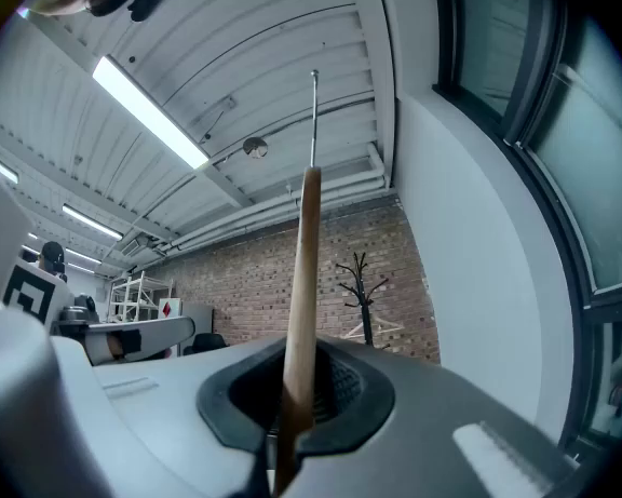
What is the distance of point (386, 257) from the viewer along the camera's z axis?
154.5 centimetres

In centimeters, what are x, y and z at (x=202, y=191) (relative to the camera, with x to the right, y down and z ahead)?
(-144.3, -78.3, 188.0)

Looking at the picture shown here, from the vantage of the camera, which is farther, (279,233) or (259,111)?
(279,233)

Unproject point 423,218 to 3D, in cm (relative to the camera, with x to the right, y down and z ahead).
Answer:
(95.8, -26.2, 123.8)

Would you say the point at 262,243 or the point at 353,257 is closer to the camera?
the point at 353,257

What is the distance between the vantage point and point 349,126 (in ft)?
4.442

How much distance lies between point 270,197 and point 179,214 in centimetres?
159.8

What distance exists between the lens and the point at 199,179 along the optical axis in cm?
169.3

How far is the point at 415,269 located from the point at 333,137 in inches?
59.28

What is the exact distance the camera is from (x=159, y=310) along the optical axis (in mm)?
1480

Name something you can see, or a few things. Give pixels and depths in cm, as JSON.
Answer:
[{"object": "wooden bar", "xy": [303, 272], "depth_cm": 9.4}]

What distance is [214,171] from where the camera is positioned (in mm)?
1568

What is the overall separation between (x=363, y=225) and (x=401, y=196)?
0.536 m

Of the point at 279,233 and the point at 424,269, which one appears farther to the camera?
the point at 279,233

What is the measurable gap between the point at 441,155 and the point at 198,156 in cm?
175.3

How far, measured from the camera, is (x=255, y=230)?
2.229 m

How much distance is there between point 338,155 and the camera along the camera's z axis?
1658mm

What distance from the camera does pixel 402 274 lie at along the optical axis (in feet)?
4.708
